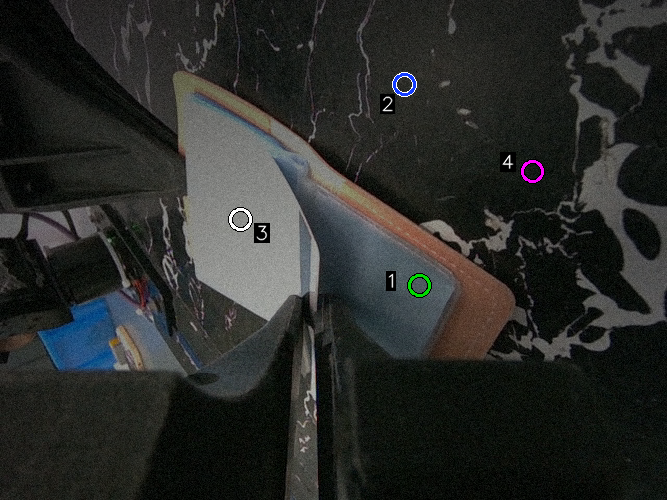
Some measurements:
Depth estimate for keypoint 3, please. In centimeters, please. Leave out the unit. 16.9
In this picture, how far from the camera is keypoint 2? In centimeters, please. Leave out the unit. 10.1
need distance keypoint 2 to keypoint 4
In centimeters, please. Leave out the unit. 3.8
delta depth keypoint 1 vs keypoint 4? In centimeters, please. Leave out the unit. 2.9
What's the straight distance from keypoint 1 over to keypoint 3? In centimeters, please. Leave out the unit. 8.6
